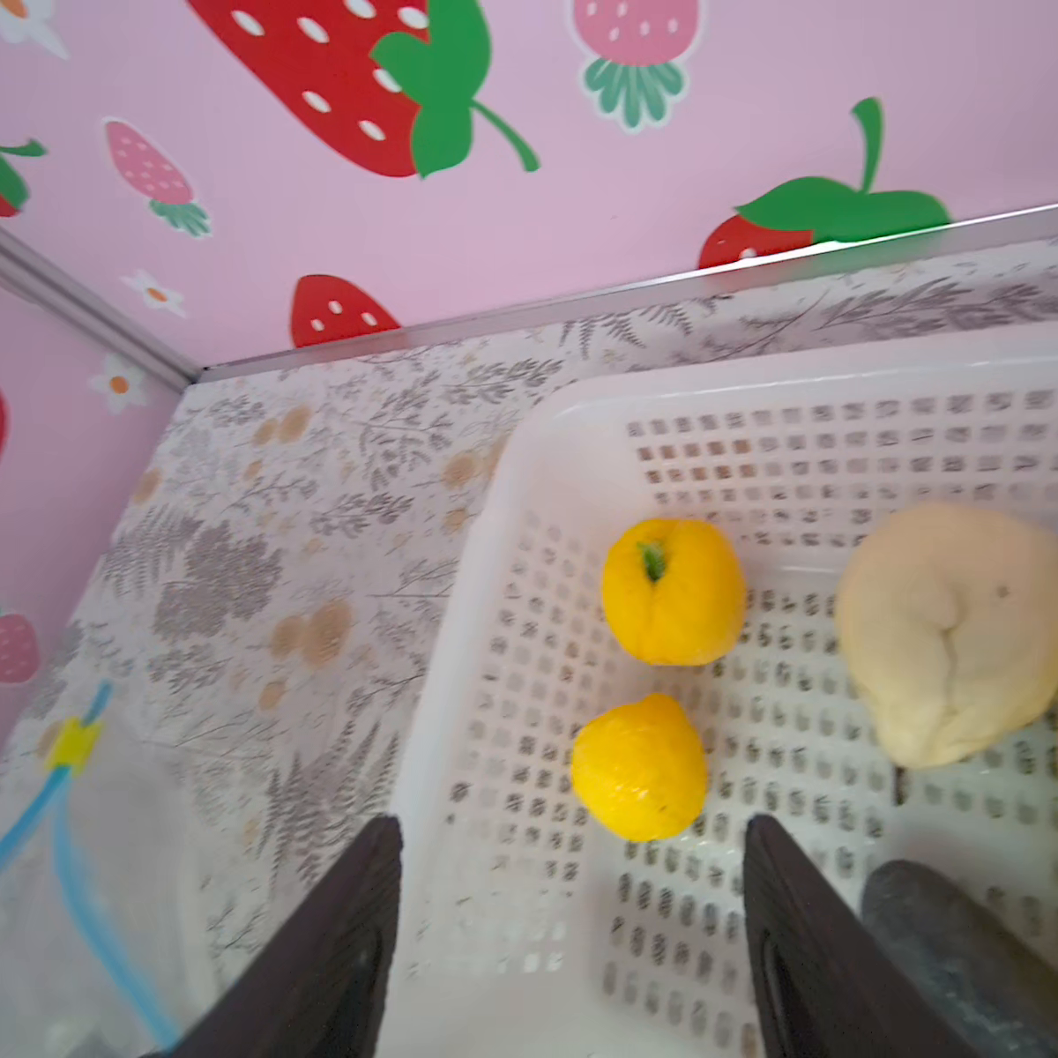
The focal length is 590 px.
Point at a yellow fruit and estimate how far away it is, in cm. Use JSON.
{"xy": [671, 567], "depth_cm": 24.7}
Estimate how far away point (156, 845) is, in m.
0.409
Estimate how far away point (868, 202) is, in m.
0.349
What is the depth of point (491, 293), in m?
0.494
